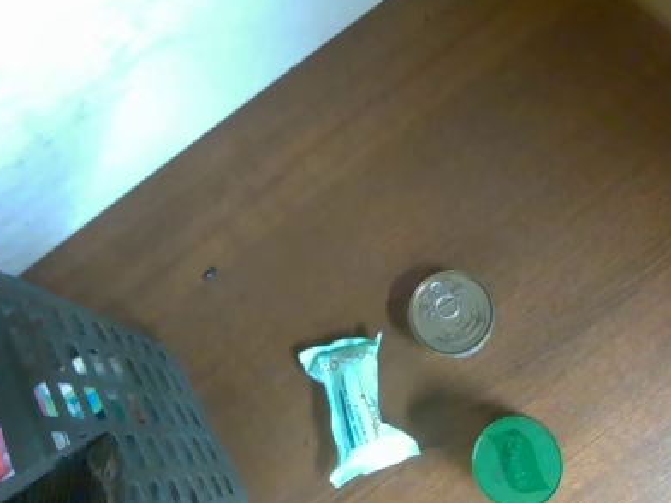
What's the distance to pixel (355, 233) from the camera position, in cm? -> 56.6 cm
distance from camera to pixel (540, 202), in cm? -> 51.7 cm
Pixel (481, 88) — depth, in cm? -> 57.0 cm
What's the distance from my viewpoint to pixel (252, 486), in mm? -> 525 mm
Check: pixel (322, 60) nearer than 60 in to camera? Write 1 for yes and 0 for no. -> 1
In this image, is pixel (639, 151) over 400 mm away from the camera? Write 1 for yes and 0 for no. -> 1
